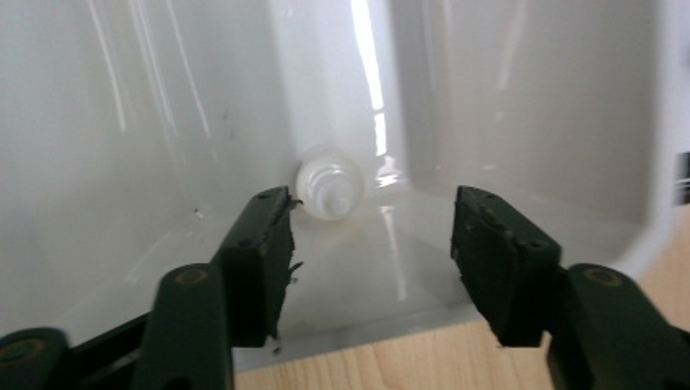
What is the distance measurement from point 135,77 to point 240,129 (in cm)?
5.8

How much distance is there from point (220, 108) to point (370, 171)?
9.1cm

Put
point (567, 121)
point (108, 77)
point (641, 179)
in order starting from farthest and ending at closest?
point (108, 77) > point (567, 121) > point (641, 179)

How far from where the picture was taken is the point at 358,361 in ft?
0.766

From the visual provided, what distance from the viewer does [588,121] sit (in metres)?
0.116

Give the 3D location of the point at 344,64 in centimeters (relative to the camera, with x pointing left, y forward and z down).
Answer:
(0.0, 19.6, -7.2)

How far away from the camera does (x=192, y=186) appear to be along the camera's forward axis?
198 millimetres

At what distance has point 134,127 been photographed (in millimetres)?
186

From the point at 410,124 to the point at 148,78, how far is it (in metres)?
0.144

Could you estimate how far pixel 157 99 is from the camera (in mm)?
187

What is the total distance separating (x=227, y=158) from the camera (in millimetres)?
197

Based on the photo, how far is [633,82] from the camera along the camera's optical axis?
0.098 meters

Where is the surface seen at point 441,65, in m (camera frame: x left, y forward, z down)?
(-0.055, 0.199, -0.073)

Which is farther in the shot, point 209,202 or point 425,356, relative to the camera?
point 425,356

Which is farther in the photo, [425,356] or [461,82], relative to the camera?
[425,356]

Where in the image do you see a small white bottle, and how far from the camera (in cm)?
(327, 186), 17.5 cm

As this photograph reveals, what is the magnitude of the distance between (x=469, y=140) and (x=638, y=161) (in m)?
0.100

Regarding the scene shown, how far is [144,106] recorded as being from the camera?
186mm
